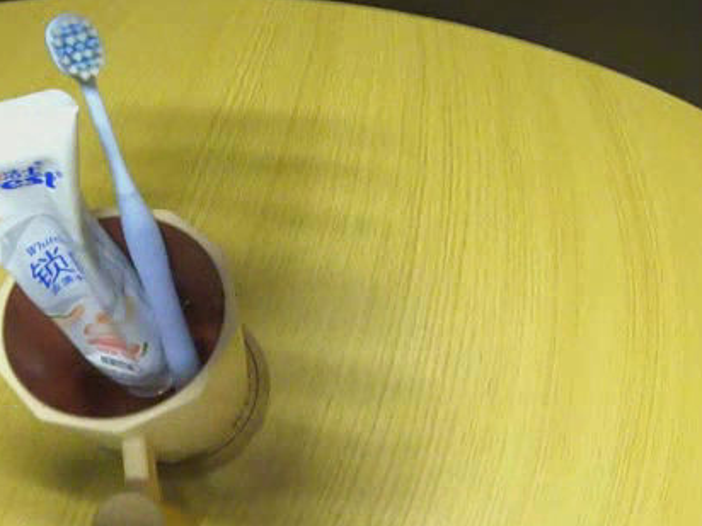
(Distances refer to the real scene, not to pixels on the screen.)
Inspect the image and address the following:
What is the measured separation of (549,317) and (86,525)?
0.869 ft

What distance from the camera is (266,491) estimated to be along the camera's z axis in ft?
0.737

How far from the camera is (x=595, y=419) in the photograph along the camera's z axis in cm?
26.3

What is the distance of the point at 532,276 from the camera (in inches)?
11.74

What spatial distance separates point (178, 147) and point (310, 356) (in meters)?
0.165

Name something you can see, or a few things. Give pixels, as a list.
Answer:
- beige cup (212, 399)
- pale blue toothbrush (118, 191)
- white toothpaste tube (41, 225)
- stick handle (132, 513)

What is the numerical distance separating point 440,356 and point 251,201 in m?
0.137

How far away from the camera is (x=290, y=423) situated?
0.242 metres

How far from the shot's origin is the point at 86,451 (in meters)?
0.221

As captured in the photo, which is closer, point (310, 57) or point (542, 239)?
point (542, 239)

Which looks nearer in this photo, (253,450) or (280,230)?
(253,450)

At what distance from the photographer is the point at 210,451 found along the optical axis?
227 mm

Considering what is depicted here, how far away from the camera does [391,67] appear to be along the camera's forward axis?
37.0cm

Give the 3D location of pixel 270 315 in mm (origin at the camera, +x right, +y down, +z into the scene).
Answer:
(-40, 29, 268)

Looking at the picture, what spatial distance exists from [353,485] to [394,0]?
37.8 cm

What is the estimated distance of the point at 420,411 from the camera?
25.2 centimetres

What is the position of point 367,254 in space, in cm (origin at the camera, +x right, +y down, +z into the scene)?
(0.9, -0.5, 29.1)

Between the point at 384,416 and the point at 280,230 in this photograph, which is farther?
the point at 280,230
